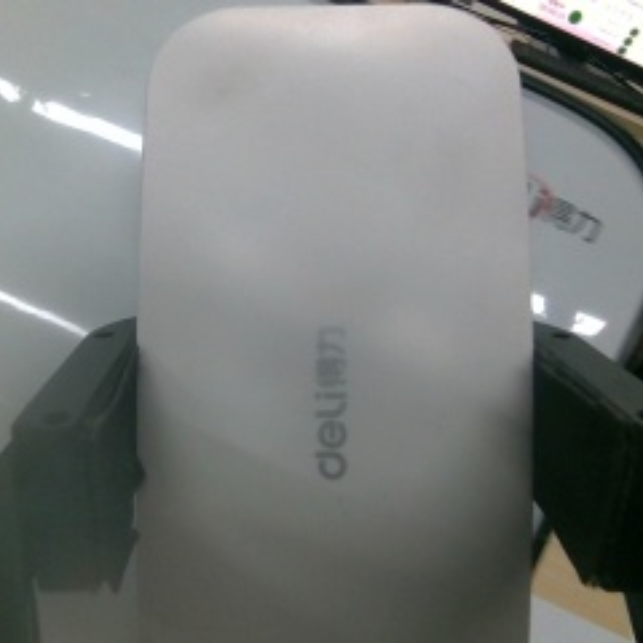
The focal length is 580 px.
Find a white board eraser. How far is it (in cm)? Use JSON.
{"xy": [336, 325], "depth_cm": 8.5}
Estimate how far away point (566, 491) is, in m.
0.079
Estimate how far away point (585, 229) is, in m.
0.113
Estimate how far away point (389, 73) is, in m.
0.088
